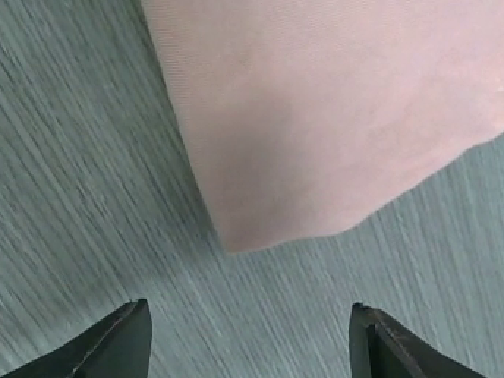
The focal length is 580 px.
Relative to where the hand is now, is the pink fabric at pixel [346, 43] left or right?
right
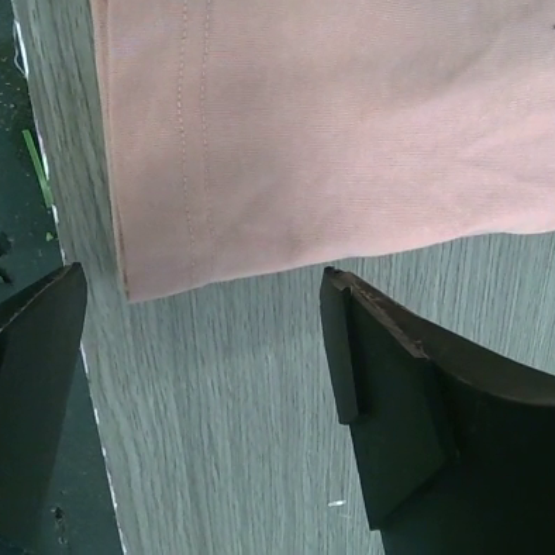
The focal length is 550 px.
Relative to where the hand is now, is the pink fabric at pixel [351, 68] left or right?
right
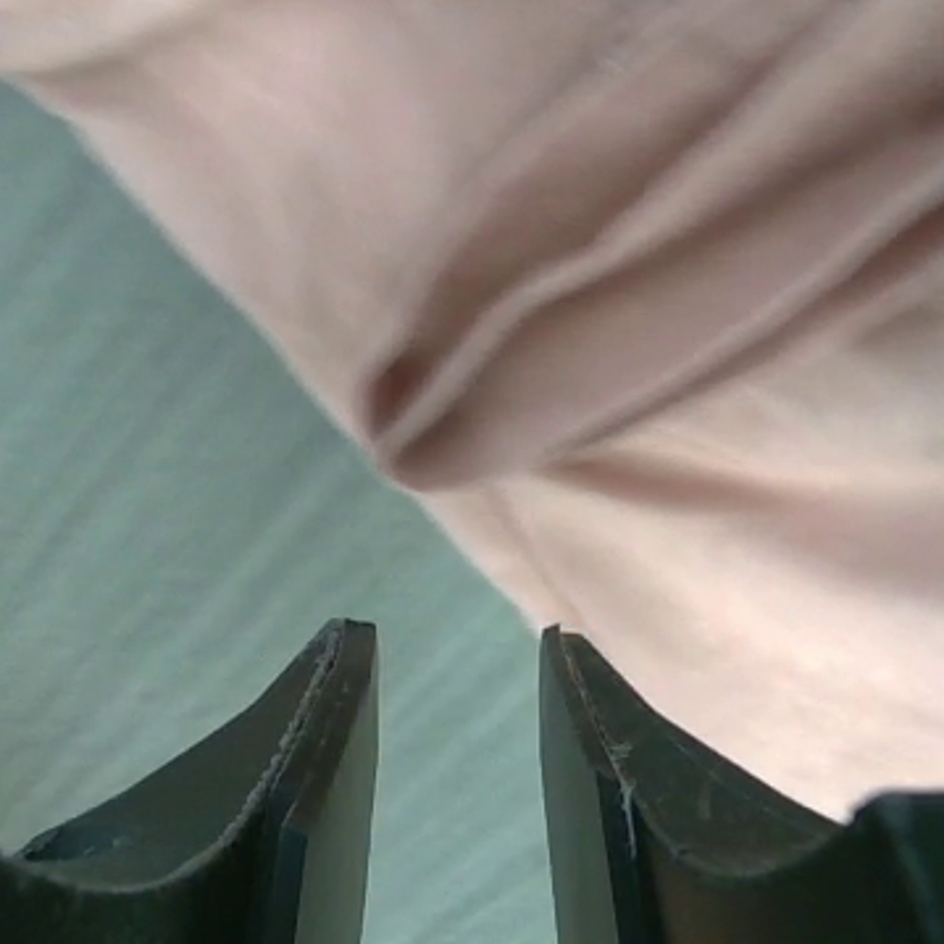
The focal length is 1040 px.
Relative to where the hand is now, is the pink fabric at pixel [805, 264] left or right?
right
